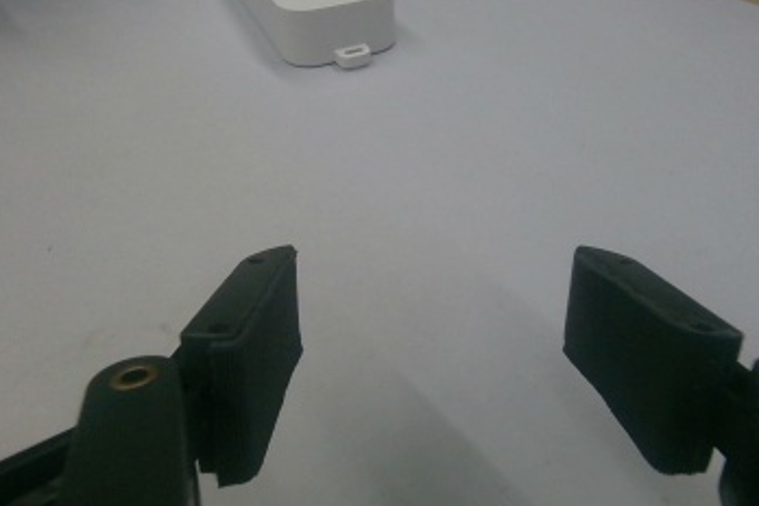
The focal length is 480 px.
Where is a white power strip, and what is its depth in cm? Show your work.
Pixel: (328, 25)
Edge pixels: (262, 27), (393, 27)
Span in the image = 393 − 262 = 131 px
Physical span ≈ 7.4 cm
Distance = focal length × physical span ÷ span in the image = 480 × 7.4 ÷ 131 = 27.1 cm
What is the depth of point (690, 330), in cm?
6.7
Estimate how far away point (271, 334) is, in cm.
8.0
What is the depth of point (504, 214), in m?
0.188
